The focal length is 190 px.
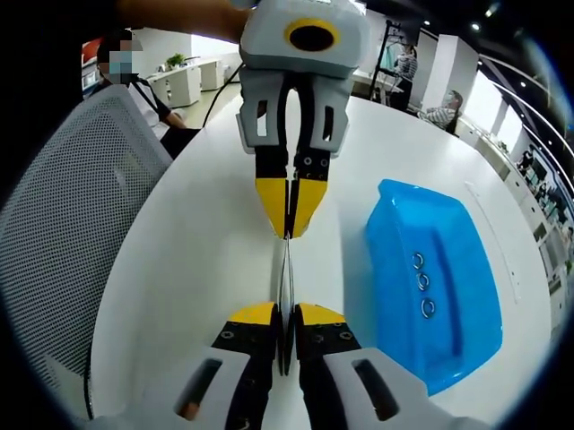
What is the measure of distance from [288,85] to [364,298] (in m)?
0.17

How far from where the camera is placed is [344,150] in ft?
0.90

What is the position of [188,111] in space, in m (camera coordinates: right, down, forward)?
(-1.541, -1.672, 2.302)

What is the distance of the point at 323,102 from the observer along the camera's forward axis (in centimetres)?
11.5

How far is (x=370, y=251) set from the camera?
163 millimetres

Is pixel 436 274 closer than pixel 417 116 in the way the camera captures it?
Yes

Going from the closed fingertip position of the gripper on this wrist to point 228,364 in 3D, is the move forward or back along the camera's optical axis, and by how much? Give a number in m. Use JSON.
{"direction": "back", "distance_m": 0.077}

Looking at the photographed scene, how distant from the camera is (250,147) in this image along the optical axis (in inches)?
4.74

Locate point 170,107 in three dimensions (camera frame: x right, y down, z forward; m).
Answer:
(-2.166, -2.073, 2.552)

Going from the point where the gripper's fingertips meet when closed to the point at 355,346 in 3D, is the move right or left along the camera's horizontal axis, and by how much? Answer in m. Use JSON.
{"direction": "right", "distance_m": 0.023}

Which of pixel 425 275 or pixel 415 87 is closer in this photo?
pixel 425 275

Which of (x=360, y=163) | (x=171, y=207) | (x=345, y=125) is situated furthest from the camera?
(x=360, y=163)

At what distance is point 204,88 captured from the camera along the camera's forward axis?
295.3 centimetres

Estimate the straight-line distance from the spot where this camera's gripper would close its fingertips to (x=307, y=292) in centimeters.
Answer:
1.6

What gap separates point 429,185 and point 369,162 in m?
0.12

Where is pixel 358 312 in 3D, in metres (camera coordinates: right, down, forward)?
(0.054, 0.072, 0.128)

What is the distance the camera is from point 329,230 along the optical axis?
17.6 centimetres

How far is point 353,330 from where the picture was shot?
119 millimetres

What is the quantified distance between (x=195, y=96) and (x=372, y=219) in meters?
3.60

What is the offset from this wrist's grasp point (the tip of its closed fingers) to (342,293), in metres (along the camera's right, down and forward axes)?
(0.038, -0.003, 0.012)

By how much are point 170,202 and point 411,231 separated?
0.882 ft

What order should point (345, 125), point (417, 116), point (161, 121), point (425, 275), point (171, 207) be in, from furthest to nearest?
point (417, 116) → point (161, 121) → point (171, 207) → point (425, 275) → point (345, 125)

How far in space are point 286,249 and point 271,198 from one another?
5.1cm

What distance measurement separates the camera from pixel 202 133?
284 mm

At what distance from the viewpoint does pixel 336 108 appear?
0.384 ft

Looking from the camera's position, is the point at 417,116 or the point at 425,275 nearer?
the point at 425,275

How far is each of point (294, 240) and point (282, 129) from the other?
93 mm
